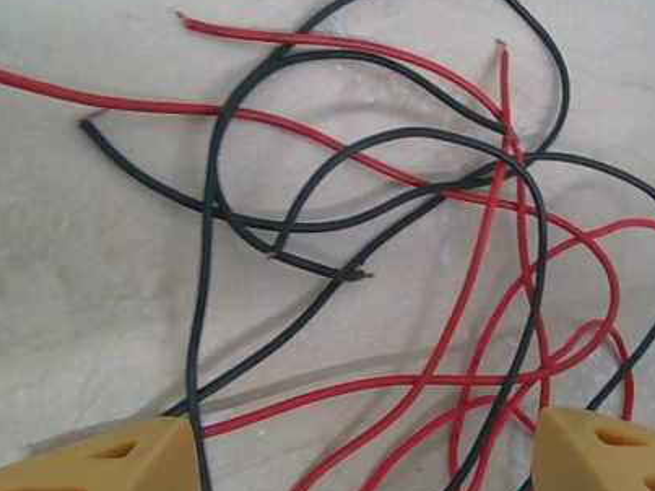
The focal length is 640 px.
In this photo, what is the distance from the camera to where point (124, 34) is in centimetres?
18.5

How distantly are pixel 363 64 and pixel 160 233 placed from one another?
0.299ft

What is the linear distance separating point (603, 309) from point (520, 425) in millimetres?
63

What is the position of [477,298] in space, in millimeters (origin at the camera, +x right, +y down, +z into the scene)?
(55, 19, 234)

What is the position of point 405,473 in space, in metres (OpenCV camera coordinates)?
(0.026, 0.077, 0.217)

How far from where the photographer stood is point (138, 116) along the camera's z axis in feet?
0.609

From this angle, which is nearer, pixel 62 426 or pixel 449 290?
pixel 62 426

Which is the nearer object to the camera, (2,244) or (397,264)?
(2,244)

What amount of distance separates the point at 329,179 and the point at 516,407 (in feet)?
0.363

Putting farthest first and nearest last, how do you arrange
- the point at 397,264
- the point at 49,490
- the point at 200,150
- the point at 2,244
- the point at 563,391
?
the point at 563,391, the point at 397,264, the point at 200,150, the point at 2,244, the point at 49,490

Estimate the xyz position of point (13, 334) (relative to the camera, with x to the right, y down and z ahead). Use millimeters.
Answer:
(-82, 23, 170)

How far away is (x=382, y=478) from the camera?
213mm

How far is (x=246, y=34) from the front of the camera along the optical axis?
0.652ft

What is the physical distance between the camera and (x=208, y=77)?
0.195 m

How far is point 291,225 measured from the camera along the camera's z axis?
201mm

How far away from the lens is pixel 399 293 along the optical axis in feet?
0.720

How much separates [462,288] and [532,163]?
0.200ft

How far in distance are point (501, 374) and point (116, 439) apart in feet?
0.581

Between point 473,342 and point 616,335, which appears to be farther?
point 616,335

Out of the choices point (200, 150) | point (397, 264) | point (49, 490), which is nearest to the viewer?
point (49, 490)

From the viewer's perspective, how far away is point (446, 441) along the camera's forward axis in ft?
0.736

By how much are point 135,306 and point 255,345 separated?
0.038 metres

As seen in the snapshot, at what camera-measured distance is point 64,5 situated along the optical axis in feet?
0.585
